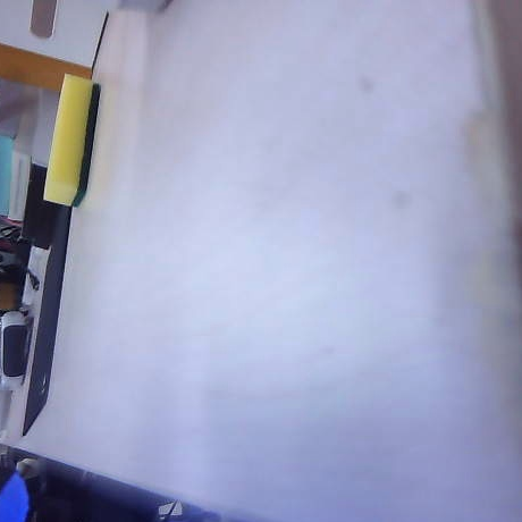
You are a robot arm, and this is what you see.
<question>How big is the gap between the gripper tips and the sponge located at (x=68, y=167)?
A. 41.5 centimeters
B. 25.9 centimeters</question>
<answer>A</answer>
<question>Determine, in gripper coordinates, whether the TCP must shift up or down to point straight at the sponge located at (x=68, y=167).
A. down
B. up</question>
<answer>A</answer>
